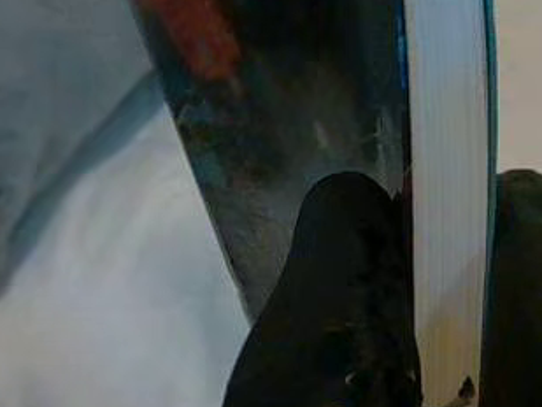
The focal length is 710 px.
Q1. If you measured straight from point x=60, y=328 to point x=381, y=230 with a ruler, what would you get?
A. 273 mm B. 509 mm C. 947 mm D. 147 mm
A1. A

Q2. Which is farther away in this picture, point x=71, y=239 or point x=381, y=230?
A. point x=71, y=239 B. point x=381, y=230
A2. A

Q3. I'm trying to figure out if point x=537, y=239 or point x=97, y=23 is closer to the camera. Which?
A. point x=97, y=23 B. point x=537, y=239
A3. B

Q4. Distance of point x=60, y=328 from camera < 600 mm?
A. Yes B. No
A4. A

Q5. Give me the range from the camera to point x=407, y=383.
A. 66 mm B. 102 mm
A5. A

